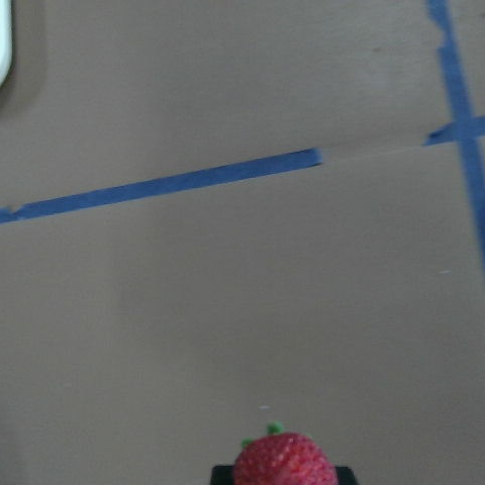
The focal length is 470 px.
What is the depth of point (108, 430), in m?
0.25
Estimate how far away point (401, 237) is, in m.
0.23
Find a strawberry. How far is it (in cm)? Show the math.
Pixel: (280, 459)
Endpoints: (240, 453), (322, 453)
Apparent size = 322 - 240 = 82 px
True size ≈ 2.3 cm
Depth = focal length × true size / apparent size = 470 × 2.3 / 82 = 13.2 cm
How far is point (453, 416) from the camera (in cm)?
21.8
